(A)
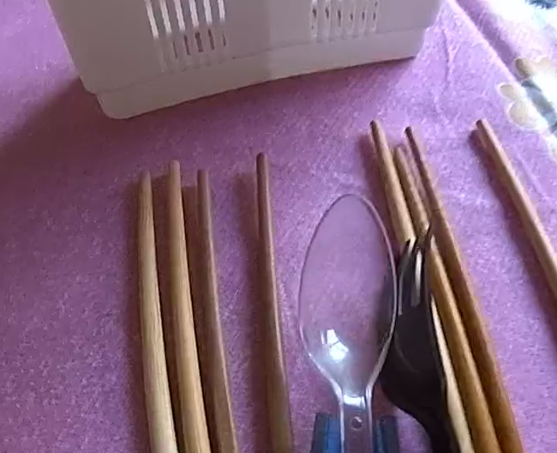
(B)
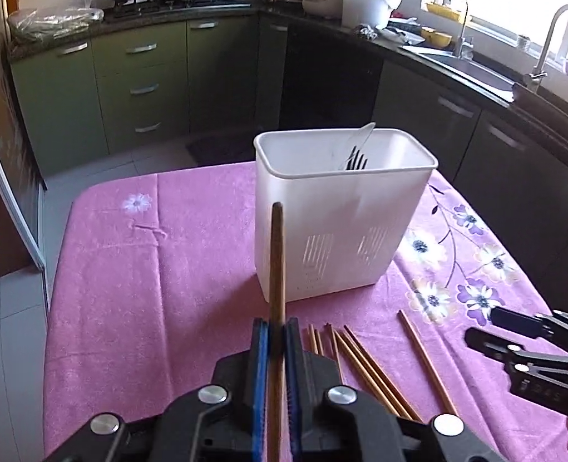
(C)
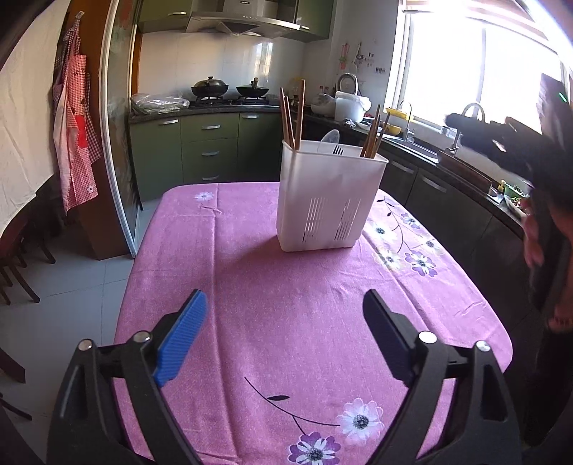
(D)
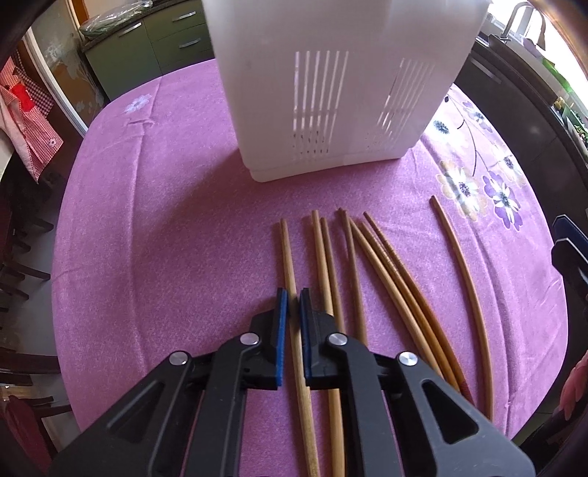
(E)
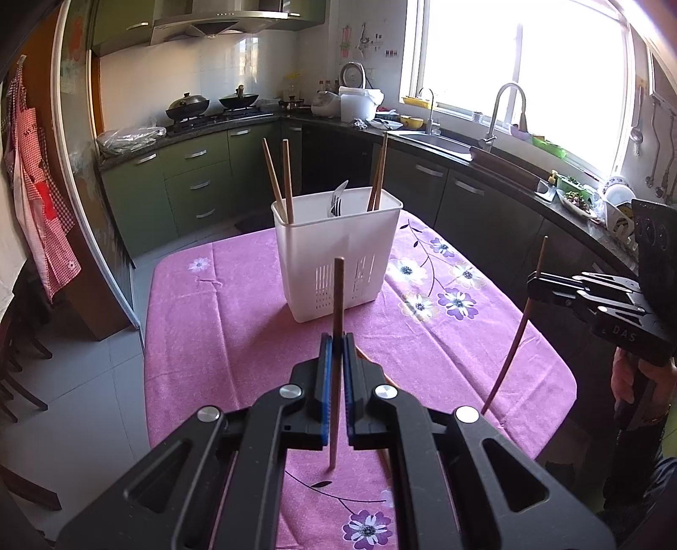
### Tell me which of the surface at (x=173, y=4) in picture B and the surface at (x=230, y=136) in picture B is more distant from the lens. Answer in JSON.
{"value": "surface at (x=230, y=136) in picture B"}

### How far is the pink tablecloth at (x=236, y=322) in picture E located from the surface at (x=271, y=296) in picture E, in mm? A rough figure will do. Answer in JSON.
{"value_mm": 68}

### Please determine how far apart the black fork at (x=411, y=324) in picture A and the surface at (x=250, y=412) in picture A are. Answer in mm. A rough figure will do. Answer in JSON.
{"value_mm": 51}

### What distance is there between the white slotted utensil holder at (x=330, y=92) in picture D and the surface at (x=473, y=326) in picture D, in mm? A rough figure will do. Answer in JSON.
{"value_mm": 184}

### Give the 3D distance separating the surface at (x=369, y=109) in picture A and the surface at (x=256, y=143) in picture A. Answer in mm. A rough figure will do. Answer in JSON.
{"value_mm": 44}

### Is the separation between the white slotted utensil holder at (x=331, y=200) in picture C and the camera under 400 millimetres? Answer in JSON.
{"value": true}

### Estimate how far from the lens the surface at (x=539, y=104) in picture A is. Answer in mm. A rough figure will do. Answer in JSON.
{"value_mm": 191}

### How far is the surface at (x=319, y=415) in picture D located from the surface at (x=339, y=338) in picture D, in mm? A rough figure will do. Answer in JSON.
{"value_mm": 73}

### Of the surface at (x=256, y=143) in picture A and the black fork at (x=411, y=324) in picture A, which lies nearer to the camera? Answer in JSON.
{"value": "black fork at (x=411, y=324) in picture A"}

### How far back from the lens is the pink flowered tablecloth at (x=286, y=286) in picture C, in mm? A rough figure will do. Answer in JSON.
{"value_mm": 283}

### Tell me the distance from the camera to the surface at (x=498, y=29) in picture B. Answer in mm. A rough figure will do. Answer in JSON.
{"value_mm": 1131}

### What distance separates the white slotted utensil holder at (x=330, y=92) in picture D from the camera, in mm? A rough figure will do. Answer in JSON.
{"value_mm": 91}

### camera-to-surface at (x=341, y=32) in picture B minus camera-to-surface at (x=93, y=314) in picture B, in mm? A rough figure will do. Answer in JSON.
{"value_mm": 842}

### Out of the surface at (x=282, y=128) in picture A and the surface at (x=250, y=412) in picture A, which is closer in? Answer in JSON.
{"value": "surface at (x=250, y=412) in picture A"}

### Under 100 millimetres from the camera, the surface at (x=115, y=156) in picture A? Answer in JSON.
{"value": false}

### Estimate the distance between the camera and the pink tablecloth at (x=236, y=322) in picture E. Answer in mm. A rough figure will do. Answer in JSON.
{"value_mm": 347}

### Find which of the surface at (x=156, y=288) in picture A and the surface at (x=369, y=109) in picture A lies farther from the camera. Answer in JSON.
{"value": "surface at (x=369, y=109) in picture A"}

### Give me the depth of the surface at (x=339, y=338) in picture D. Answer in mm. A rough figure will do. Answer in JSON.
{"value_mm": 78}

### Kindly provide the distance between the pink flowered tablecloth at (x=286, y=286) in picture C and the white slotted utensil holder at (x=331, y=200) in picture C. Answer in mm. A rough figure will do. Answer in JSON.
{"value_mm": 129}

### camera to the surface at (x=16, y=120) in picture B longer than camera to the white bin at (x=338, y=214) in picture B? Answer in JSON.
{"value": true}

